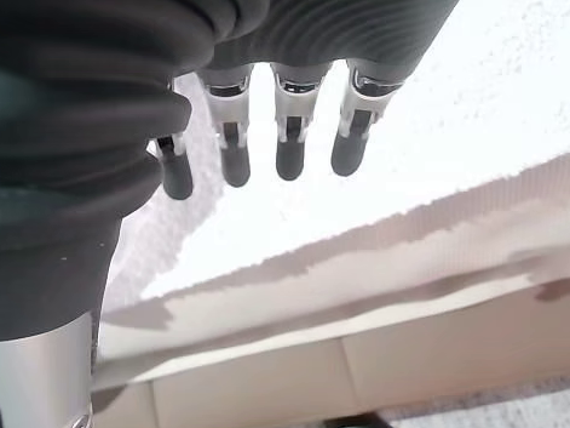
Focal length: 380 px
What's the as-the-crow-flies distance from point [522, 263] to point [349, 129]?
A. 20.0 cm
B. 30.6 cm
B
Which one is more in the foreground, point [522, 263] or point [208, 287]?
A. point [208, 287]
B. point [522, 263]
A
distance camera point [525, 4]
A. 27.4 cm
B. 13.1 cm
A
